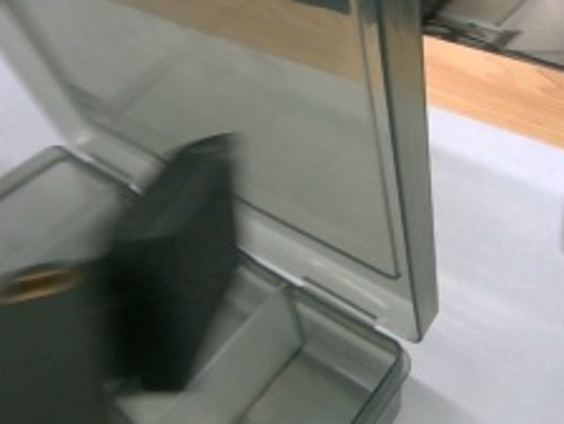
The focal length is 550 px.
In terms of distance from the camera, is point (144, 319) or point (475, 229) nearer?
point (144, 319)

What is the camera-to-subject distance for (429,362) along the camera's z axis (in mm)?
208

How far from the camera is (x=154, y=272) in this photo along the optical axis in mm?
72

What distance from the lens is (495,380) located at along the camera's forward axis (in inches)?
7.81

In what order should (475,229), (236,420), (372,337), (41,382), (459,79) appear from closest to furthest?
(41,382) → (372,337) → (236,420) → (475,229) → (459,79)

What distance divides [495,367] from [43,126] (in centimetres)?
30.2

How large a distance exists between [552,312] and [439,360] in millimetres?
51

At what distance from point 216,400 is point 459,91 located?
0.261 meters

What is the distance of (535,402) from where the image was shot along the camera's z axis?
0.189 m

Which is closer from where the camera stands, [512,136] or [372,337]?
[372,337]

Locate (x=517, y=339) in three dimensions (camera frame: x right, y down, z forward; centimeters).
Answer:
(9.3, 5.1, 20.7)

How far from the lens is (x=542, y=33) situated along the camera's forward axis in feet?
5.157

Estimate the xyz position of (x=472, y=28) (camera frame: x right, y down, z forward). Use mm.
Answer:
(610, -589, 1653)

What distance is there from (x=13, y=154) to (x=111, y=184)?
128mm

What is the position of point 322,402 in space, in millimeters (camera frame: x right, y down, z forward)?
(16, 70, 206)

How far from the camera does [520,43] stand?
155.2 centimetres

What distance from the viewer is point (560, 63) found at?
1.451m

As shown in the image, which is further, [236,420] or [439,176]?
[439,176]

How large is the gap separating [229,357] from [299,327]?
0.035 meters

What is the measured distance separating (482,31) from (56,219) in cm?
164.5

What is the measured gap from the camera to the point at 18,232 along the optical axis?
276 mm

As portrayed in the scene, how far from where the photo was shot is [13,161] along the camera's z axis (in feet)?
1.130

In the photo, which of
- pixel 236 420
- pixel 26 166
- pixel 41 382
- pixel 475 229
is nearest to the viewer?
pixel 41 382
